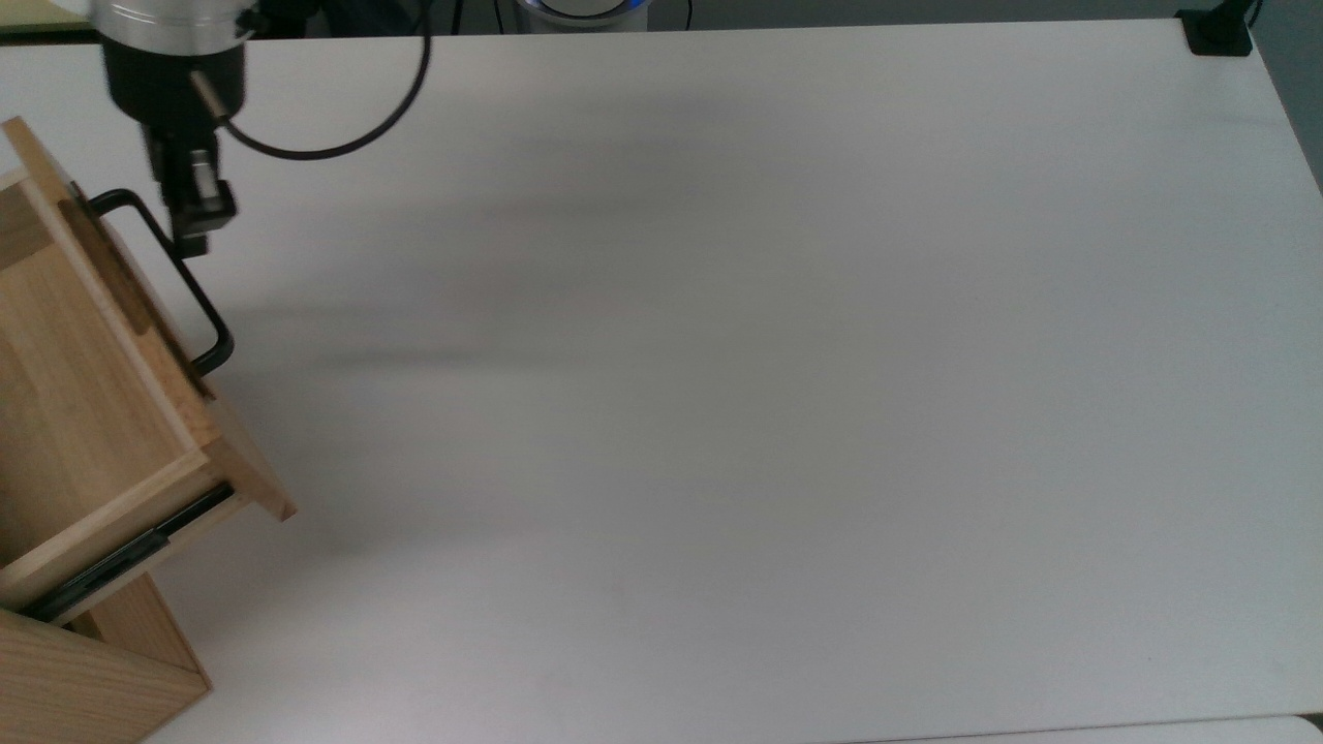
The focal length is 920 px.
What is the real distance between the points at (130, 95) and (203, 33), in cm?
6.4
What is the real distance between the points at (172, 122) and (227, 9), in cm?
8.0
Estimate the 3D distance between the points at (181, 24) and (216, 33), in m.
0.02
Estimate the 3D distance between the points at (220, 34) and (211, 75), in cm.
3.0
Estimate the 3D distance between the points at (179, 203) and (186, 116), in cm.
8.6
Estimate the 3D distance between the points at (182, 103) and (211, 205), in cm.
6.2
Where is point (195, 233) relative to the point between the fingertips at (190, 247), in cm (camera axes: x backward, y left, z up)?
2.4, -1.6, 0.6
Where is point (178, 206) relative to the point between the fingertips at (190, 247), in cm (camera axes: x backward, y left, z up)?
5.0, -1.8, 2.0
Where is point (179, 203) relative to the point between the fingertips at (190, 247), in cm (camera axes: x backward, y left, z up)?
5.2, -1.9, 2.2
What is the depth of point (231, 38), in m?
0.50
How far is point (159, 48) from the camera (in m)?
0.48
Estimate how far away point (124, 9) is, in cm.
46.6
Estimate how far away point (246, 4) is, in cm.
49.8
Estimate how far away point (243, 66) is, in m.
0.54
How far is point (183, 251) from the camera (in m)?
0.63
